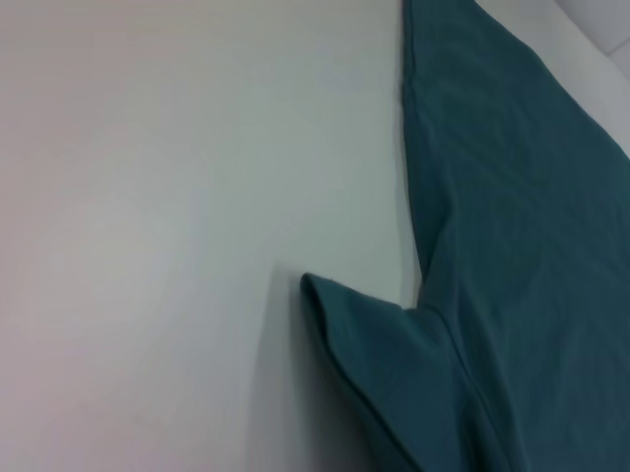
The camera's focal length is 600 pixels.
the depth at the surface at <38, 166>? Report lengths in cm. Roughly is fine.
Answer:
Around 19 cm
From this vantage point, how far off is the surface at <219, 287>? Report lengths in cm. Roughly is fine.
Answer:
Around 21 cm
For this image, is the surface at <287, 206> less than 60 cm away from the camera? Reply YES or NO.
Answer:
YES
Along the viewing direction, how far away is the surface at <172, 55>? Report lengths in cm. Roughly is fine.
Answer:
Around 26 cm
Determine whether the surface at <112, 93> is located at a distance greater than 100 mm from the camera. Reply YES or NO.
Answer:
YES
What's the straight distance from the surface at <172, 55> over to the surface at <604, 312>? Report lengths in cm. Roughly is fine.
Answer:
Around 35 cm
